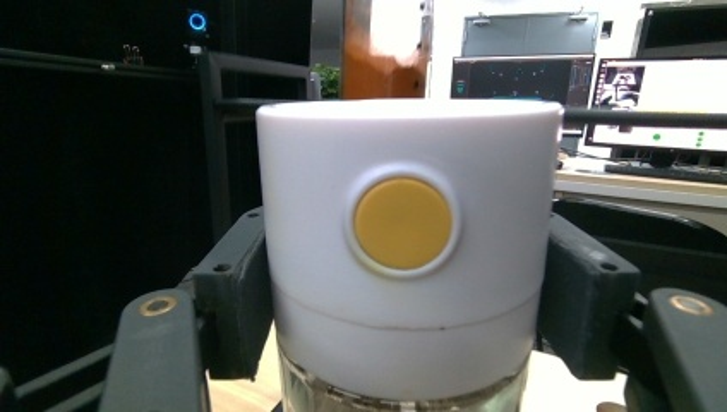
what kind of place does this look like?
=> it looks like an indoor office or lab with desks and computers.
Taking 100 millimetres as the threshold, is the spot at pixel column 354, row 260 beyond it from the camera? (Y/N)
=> N
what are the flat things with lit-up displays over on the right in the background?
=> computer monitors
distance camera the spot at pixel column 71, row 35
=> It's roughly 1059 millimetres from the lens.
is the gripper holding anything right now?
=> yes, it has a clear container by its white top, which has a yellow button-like circle on it.
